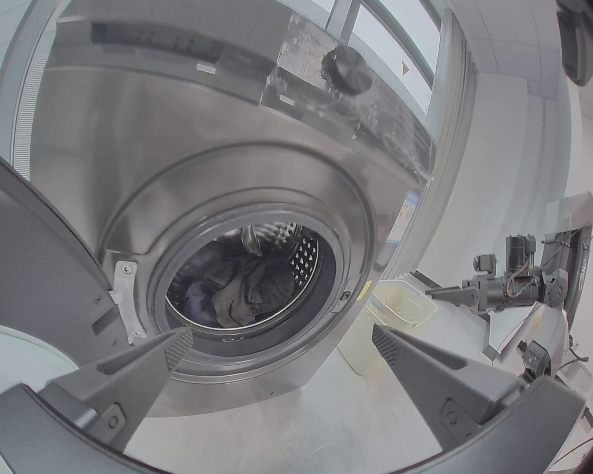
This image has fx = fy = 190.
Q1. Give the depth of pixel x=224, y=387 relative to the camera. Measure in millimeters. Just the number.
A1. 343

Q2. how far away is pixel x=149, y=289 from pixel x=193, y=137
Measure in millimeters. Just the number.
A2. 173

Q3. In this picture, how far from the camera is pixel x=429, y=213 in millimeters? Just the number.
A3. 1708

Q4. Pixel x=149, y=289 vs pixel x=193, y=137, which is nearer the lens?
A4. pixel x=193, y=137

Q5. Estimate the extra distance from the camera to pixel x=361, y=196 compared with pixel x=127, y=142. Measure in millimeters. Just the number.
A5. 161

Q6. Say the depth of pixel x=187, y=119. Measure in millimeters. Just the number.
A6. 124

